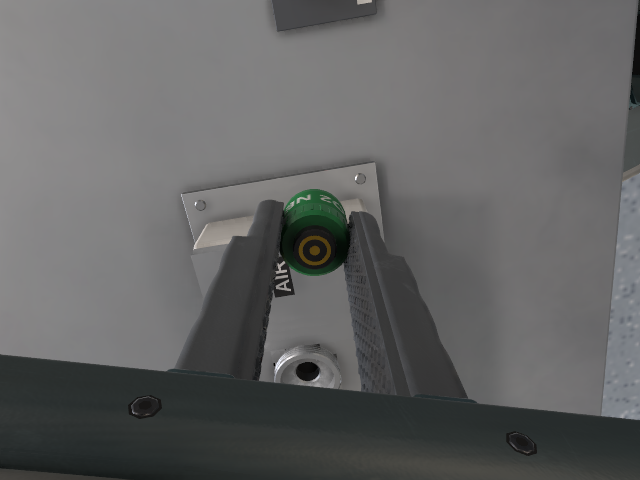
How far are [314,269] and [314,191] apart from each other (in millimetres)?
40

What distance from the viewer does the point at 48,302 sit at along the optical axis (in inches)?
14.30

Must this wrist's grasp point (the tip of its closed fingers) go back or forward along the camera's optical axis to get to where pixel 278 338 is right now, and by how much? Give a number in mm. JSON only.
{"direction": "forward", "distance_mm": 100}

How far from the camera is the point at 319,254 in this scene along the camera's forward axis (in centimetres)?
18.7

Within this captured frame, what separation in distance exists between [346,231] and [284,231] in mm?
26

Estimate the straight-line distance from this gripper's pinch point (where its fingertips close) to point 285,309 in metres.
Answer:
0.106

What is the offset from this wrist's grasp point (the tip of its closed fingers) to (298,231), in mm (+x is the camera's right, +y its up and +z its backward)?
(-6, -1, 20)

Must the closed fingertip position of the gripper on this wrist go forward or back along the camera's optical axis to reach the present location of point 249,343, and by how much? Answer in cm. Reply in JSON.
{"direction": "back", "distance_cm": 10.3}

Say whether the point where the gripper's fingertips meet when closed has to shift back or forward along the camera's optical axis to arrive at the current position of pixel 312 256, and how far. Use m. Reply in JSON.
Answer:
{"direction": "back", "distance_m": 0.021}

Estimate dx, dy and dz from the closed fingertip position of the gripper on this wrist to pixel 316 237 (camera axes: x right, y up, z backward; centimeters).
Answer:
(0.1, -0.3, 2.4)

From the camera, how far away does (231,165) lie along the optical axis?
0.326 metres

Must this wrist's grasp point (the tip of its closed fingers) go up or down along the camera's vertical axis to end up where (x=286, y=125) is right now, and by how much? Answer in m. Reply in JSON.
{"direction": "up", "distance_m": 0.075}

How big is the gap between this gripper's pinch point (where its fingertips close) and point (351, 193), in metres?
0.129

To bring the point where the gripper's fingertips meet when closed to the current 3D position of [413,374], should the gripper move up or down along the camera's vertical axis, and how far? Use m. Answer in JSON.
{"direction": "down", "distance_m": 0.034}

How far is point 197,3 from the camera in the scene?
11.31 inches

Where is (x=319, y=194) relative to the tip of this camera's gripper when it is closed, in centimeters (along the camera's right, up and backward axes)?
(0.2, 1.6, 0.2)

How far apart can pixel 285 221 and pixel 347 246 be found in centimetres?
2.8

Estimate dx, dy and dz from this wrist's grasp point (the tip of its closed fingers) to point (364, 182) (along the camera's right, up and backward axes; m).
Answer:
(0.034, 0.037, -0.119)

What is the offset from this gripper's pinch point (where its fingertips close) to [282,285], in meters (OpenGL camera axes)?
(-0.021, -0.033, -0.085)

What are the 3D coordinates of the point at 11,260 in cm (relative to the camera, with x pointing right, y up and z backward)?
(-23.4, -1.6, -34.9)
